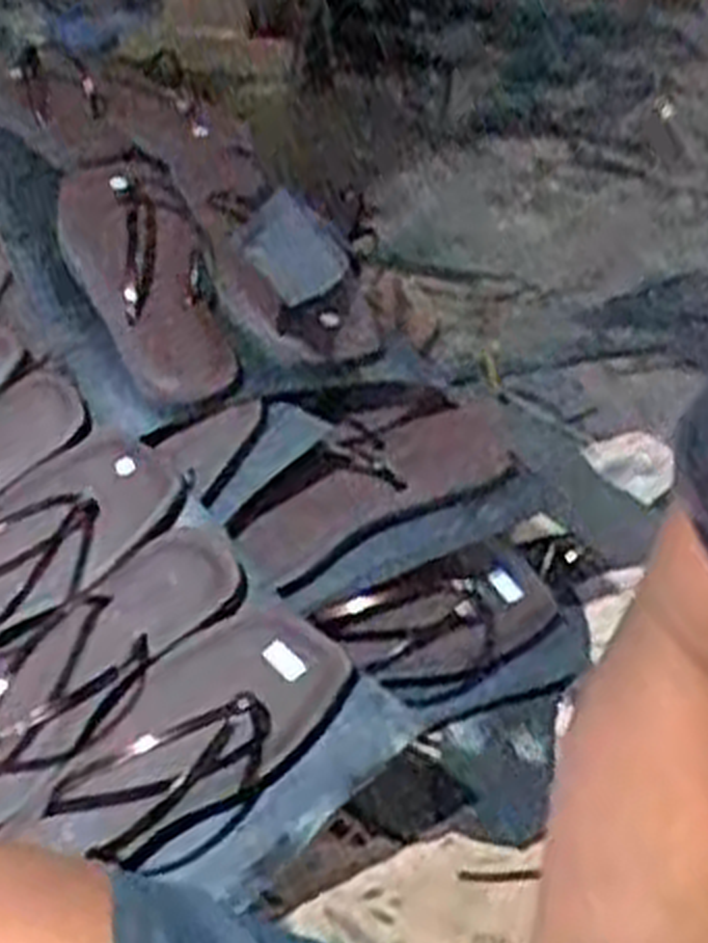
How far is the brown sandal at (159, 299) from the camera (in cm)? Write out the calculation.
Edge pixels: (86, 166), (217, 396)
Physical size ≈ 18.6 cm
Size in pixels = sqrt((217 - 86)^2 + (396 - 166)^2) = 265 px
Focal length ≈ 1340 px
Distance = focal length * physical size / size in pixels = 1340 * 18.6 / 265 = 94.1 cm
